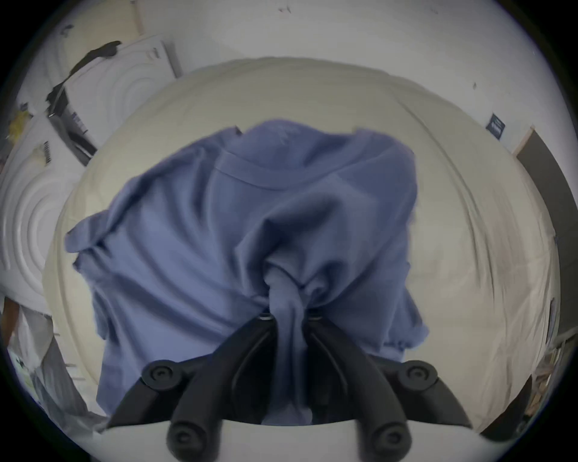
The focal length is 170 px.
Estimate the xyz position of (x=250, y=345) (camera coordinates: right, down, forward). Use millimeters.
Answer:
(-17, 50, 63)

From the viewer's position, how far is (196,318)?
0.105 m

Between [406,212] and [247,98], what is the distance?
297mm

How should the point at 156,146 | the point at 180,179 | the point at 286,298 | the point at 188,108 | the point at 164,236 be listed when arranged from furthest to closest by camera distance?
the point at 188,108, the point at 156,146, the point at 180,179, the point at 164,236, the point at 286,298

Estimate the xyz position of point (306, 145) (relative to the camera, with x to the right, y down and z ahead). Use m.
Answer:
(0.015, -0.078, 0.142)

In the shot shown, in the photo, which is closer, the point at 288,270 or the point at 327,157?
the point at 288,270

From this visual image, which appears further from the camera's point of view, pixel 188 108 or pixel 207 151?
pixel 188 108

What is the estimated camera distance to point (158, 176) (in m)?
0.157

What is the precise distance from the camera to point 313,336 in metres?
0.071

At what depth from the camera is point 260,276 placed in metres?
0.103

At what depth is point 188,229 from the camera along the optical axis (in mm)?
127

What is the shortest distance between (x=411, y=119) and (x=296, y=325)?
0.356 m

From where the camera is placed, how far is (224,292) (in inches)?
4.31

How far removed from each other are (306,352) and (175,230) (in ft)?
0.447

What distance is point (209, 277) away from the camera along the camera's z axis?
0.113m

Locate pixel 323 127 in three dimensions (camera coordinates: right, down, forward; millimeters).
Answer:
(42, -130, 184)

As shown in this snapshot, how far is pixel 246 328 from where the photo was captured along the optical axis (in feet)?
0.256

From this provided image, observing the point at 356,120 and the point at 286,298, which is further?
the point at 356,120

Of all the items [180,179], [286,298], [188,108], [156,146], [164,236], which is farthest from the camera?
[188,108]

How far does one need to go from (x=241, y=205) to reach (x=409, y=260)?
141 millimetres

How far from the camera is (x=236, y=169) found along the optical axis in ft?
0.457
